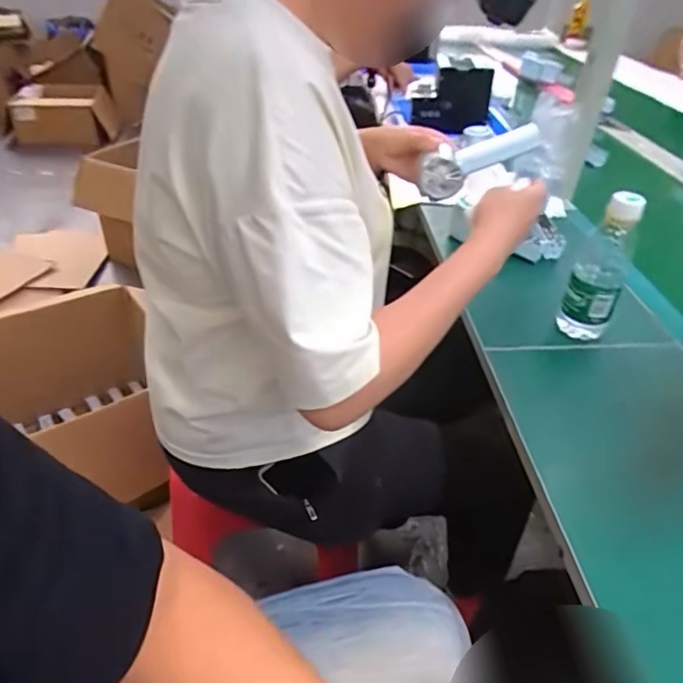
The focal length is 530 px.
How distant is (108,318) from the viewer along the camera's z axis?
1.42m

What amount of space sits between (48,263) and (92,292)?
846 mm

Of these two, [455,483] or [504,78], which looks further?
[504,78]

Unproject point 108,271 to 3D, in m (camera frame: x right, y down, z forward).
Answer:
(-0.928, -0.280, 2.121)

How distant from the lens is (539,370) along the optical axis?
0.65m

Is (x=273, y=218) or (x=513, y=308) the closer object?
(x=273, y=218)

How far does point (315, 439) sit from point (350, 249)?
27.3 cm

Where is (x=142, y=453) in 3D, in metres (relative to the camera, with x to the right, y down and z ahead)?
(-0.407, 0.230, 1.091)

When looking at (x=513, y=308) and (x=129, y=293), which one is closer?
(x=513, y=308)

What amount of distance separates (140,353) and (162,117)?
99.1cm

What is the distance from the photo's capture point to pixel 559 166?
3.368ft

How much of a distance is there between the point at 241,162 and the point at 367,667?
0.53 m

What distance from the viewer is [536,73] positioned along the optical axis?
2.12 metres

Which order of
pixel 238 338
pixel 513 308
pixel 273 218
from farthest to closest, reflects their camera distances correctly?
pixel 513 308 → pixel 238 338 → pixel 273 218

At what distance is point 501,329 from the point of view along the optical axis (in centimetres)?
91.1

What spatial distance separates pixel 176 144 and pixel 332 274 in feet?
1.02

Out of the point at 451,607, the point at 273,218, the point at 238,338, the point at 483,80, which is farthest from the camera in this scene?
the point at 483,80

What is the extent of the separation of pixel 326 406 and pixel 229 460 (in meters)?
0.24

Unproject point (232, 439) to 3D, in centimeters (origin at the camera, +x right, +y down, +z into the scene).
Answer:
(-13.2, 11.9, 64.6)

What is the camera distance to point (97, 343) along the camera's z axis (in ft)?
4.74

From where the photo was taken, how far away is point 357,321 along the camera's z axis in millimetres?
458

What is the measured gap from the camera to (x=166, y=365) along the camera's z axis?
0.65 metres

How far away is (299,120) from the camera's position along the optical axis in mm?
498
